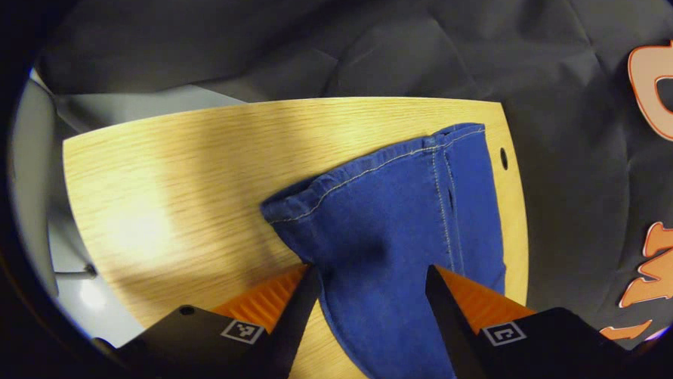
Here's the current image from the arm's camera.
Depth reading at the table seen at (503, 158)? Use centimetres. 47.9 cm.
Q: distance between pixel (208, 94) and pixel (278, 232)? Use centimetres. 91.0 cm.
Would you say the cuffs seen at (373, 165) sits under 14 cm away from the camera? No.
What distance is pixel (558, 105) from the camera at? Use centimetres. 41.3 cm.
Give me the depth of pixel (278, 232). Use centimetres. 14.8 cm.
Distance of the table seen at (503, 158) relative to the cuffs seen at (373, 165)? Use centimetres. 46.7 cm.
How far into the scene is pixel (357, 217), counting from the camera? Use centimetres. 18.5 cm.
